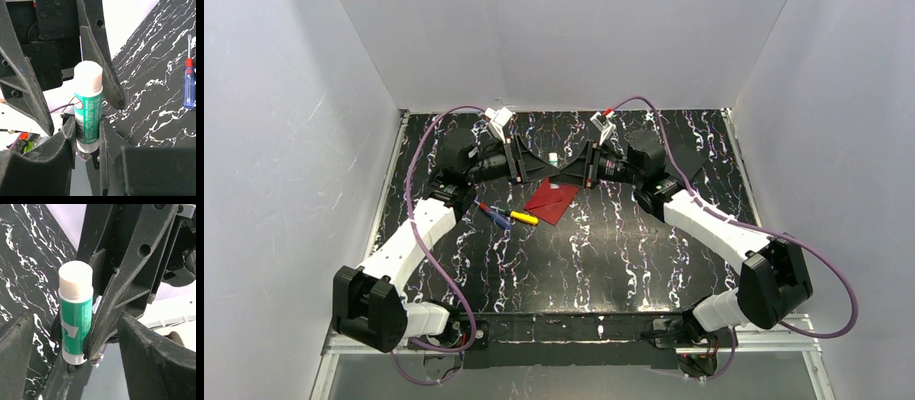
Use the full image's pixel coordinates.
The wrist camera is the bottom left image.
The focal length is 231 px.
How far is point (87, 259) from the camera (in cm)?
17.2
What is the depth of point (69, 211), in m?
0.76
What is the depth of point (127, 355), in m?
0.11
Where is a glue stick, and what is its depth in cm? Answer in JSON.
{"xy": [75, 310], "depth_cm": 12.9}
